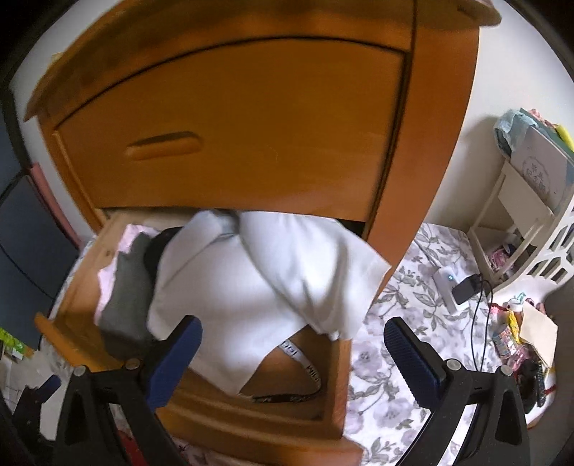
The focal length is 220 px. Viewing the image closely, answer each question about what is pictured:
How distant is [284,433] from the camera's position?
0.338ft

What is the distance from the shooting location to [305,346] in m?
0.215

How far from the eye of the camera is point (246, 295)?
0.680 ft

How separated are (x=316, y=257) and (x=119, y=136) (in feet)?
0.730

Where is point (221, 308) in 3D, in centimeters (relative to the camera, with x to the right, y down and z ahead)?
(-6.7, 5.6, 20.0)

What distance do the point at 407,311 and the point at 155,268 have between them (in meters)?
0.454

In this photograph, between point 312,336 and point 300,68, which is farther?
point 312,336

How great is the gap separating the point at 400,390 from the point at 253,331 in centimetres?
31.2

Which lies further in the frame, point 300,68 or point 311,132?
point 311,132

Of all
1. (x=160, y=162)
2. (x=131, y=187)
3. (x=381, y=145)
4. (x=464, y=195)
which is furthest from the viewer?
(x=464, y=195)

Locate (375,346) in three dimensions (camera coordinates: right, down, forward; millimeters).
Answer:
(157, 181, 365)

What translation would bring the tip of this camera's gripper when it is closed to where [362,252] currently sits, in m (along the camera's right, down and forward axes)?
(0.052, -0.035, 0.029)

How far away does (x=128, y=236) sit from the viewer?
0.283m

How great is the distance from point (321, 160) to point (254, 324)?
0.528ft

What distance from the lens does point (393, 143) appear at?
126 millimetres

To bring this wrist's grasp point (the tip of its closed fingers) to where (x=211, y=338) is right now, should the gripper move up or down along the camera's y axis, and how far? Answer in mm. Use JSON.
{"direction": "down", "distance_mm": 49}

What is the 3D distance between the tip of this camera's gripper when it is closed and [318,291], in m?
0.045

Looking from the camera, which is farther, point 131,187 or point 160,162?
point 131,187

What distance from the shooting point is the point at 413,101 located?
96 millimetres

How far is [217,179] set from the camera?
17.8 cm

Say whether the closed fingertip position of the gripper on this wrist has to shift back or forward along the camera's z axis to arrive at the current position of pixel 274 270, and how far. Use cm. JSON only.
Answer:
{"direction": "forward", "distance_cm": 5.9}

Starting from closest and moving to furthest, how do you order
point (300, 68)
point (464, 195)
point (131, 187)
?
1. point (300, 68)
2. point (131, 187)
3. point (464, 195)

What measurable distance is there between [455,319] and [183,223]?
58.6 centimetres

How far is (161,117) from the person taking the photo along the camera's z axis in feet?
0.434

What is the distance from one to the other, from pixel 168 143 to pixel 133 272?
0.159 meters

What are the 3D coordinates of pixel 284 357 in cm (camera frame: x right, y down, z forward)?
(-0.7, 11.2, 21.0)

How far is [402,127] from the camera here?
0.366ft
